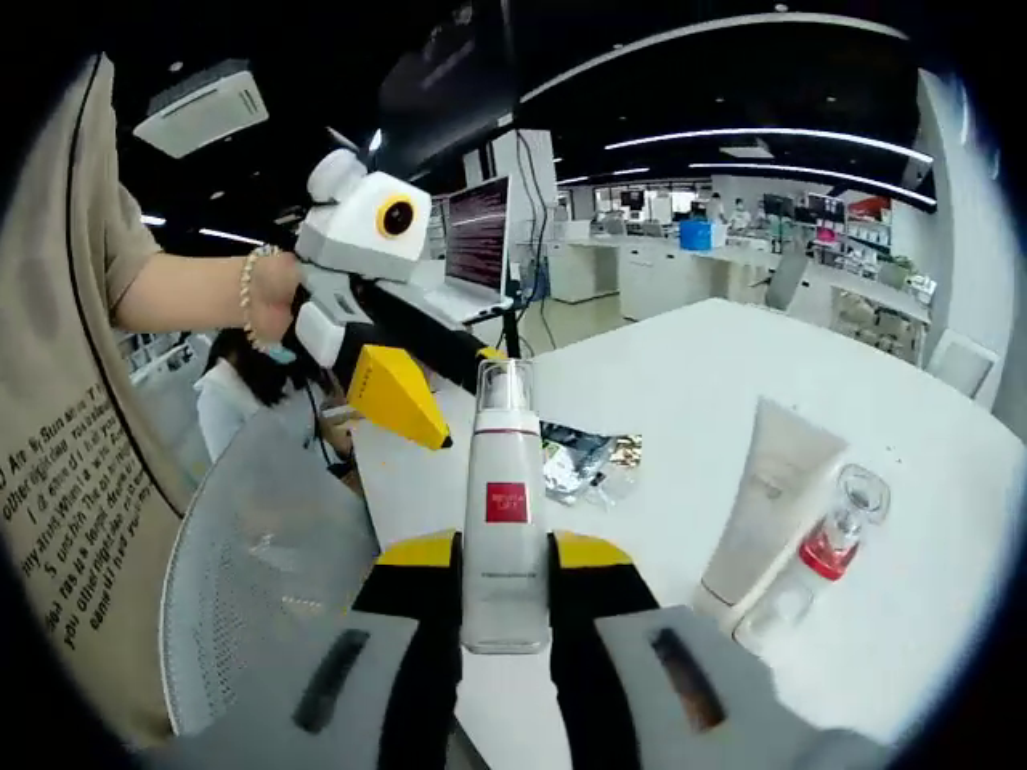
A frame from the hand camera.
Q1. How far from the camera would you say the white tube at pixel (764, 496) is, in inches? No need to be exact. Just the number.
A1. 6

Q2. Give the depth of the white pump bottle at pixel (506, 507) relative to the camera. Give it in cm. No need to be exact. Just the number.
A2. 10

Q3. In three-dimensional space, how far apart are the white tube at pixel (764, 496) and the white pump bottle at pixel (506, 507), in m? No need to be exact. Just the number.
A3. 0.15

